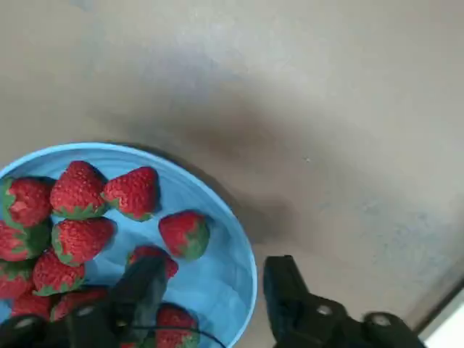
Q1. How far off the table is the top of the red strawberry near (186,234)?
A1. Its top is 2.9 centimetres up.

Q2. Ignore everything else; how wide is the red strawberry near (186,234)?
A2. Probably around 3.0 centimetres.

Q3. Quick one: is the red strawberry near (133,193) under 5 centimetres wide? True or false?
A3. True.

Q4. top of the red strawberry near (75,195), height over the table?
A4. It reaches 3.2 centimetres.

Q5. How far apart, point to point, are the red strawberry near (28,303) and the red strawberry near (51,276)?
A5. That's roughly 3.6 centimetres.

